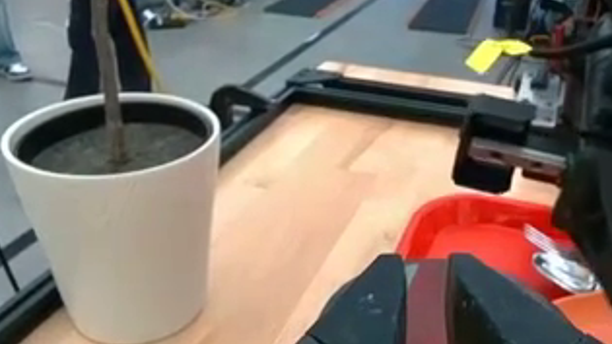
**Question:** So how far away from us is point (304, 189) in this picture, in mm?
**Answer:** 630 mm

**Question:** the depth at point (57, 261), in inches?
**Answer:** 16 in

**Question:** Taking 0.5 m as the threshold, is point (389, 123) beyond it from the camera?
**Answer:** Yes

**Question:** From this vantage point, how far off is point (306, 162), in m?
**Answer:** 0.68 m

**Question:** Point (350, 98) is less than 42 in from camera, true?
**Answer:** Yes

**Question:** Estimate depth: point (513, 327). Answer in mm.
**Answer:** 73 mm

